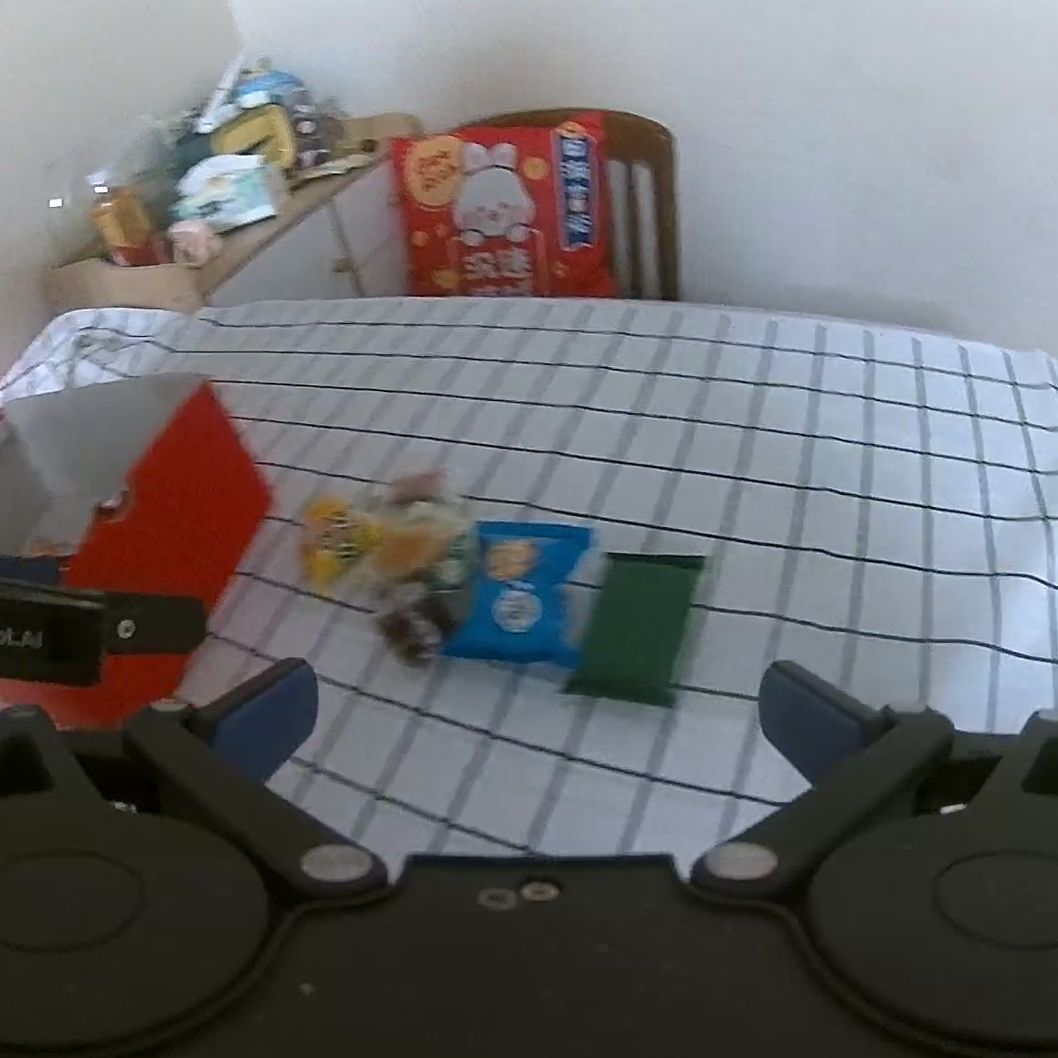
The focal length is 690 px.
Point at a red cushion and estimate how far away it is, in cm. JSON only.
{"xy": [502, 209], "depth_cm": 99.4}
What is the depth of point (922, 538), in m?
0.329
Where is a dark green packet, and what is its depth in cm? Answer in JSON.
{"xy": [636, 637], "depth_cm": 31.3}
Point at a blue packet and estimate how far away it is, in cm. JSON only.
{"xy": [518, 616], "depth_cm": 30.7}
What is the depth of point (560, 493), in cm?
40.2
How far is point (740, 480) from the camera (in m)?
0.383
